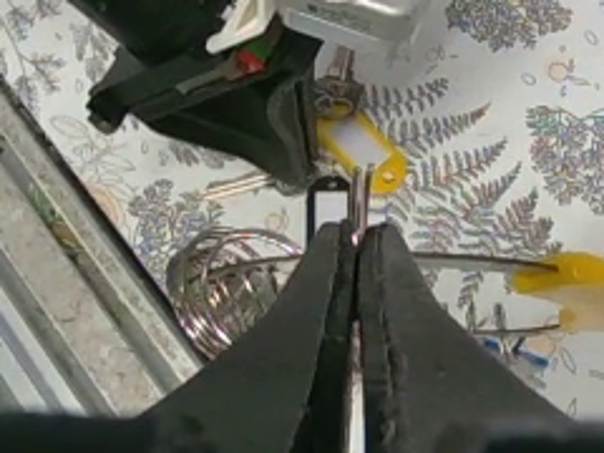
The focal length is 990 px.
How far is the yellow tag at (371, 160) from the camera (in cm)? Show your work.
Physical size ≈ 4.4 cm
Edges: (333, 120), (399, 189)
Size in the image = √((399 - 333)² + (189 - 120)²) = 95 px
Distance from the camera = focal length × physical size / size in the image = 990 × 4.4 / 95 = 45.9 cm
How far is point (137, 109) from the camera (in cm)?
37.3
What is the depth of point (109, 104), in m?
0.361
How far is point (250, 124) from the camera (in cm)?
39.2
